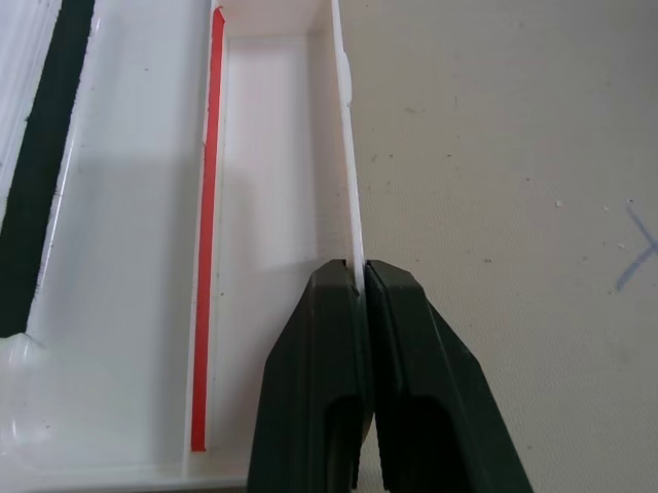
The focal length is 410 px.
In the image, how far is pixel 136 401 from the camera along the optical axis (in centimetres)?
9.7

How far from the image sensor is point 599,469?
95 millimetres

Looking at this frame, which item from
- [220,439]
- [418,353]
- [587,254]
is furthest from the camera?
[587,254]

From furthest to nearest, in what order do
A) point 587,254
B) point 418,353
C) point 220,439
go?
1. point 587,254
2. point 220,439
3. point 418,353

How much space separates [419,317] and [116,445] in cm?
7.8

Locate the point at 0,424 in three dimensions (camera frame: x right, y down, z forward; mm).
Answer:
(-78, 42, 95)

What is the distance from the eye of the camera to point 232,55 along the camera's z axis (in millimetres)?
140

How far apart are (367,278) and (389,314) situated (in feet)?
0.05

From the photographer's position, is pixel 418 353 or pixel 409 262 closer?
pixel 418 353

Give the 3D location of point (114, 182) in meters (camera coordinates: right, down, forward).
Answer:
(-0.064, -0.020, 0.120)

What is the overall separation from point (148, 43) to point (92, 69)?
21mm

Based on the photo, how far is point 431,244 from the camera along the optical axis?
0.381ft

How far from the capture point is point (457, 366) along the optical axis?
0.206 feet

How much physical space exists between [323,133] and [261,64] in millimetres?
35

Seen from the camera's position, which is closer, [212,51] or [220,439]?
[220,439]

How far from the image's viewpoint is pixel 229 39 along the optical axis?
143mm

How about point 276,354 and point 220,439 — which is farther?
point 220,439

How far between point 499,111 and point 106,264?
13.2cm

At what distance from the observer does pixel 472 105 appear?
0.449 ft

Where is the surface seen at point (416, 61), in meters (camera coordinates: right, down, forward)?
(0.031, -0.066, 0.141)

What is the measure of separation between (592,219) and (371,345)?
93 mm

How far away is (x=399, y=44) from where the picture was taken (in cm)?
14.3

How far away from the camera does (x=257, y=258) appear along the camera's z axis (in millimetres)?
112
